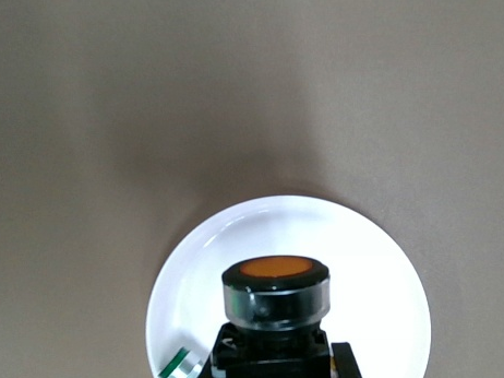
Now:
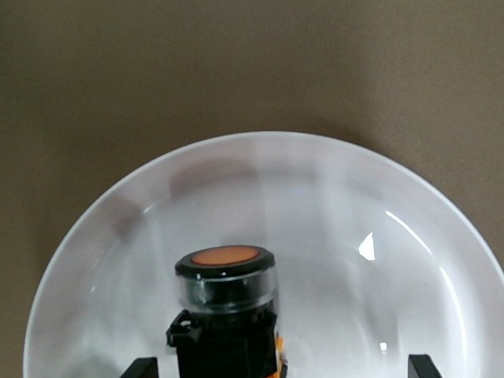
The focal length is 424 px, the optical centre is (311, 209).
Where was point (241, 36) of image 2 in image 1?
[252, 139]
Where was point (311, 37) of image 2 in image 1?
[293, 136]
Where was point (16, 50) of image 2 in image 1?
[123, 158]
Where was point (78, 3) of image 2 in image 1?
[156, 128]
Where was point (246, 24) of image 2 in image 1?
[254, 132]
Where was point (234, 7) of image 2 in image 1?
[247, 122]
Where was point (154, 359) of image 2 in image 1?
on the gripper
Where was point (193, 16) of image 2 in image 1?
[224, 130]
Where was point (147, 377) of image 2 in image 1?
on the gripper
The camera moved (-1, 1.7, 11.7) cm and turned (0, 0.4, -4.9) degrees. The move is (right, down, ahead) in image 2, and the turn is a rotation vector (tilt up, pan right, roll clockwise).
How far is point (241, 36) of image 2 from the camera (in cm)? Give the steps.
Match in image 1: (252, 139)
Lens distortion: small
Without the rotation = (252, 139) rotated by (0, -0.4, 4.9) degrees = (255, 134)
Disparity in y = 134 - 36 = 98 px
Pixels from centre = 134 - 209 = -75 px
Depth = (focal length * move down - pixels from centre * move ahead) / disparity = (424 * 1.7 - (-75) * 11.7) / 98 = (720.8 - (-877.5)) / 98 = 1598.3 / 98 = 16.3 cm
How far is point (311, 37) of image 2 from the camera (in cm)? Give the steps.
Match in image 1: (293, 136)
Lens distortion: small
Without the rotation = (293, 136) rotated by (0, -0.4, 4.9) degrees = (296, 135)
Disparity in y = 135 - 37 = 98 px
Pixels from centre = 135 - 209 = -74 px
Depth = (focal length * move down - pixels from centre * move ahead) / disparity = (424 * 1.7 - (-74) * 11.7) / 98 = (720.8 - (-865.8)) / 98 = 1586.6 / 98 = 16.2 cm
